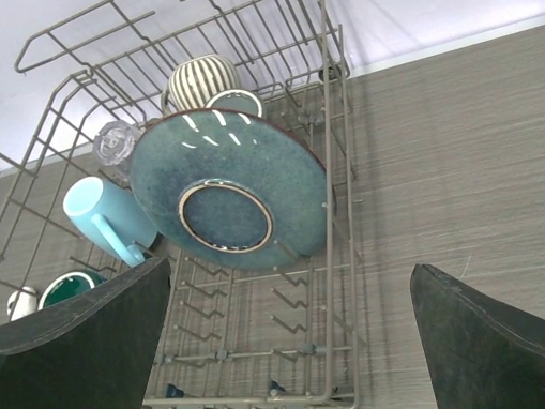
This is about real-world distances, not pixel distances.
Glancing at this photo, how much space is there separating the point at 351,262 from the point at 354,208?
0.084 metres

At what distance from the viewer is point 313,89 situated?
628 millimetres

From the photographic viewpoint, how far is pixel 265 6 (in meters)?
0.564

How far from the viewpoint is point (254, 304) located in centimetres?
50.5

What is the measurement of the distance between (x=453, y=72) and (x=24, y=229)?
75.8cm

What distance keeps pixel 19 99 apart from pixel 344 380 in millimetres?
711

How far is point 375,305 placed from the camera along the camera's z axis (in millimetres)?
444

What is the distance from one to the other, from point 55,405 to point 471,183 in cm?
47.1

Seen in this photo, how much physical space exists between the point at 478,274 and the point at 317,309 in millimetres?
175

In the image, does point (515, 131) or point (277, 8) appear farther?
point (277, 8)

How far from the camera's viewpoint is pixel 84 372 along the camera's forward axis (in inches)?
3.60

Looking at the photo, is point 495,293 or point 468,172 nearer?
point 495,293

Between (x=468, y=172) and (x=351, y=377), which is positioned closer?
(x=351, y=377)

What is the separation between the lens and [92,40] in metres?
0.621

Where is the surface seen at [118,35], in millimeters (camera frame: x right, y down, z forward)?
(-219, -240, 618)

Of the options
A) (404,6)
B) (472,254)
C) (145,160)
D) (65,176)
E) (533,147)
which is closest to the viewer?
(145,160)

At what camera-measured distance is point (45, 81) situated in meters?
0.714

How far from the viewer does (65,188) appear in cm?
78.2

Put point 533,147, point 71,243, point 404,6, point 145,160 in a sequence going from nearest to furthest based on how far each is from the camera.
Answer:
point 145,160 < point 533,147 < point 404,6 < point 71,243

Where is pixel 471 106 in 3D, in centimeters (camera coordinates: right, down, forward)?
(24.7, -12.2, 51.1)

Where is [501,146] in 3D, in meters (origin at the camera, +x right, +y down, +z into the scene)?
(0.264, -0.068, 0.471)

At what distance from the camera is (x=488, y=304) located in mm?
98

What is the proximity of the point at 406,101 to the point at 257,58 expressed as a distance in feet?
0.740
